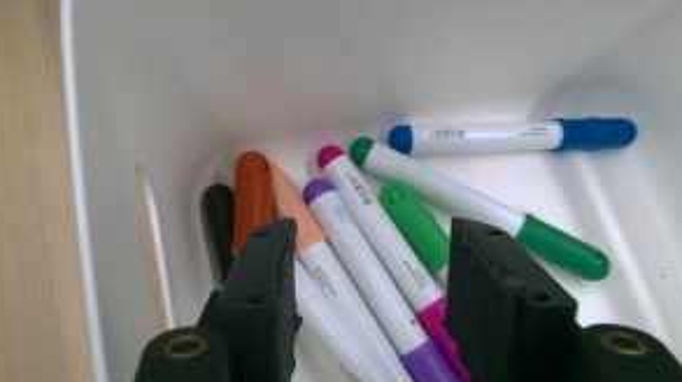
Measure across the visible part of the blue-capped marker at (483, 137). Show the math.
Physical size: about 13.1 cm
Endpoints: (389, 141), (636, 132)
Size in pixels = sqrt((636 - 389)^2 + (141 - 132)^2) = 247 px
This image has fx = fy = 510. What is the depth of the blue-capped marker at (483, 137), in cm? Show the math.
Distance = focal length * physical size / size in pixels = 510 * 13.1 / 247 = 27.0 cm
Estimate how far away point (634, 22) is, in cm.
22.0
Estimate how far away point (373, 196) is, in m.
0.238
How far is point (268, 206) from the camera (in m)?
0.216
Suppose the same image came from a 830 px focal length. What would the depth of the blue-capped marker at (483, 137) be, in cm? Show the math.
Distance = focal length * physical size / size in pixels = 830 * 13.1 / 247 = 44.0 cm
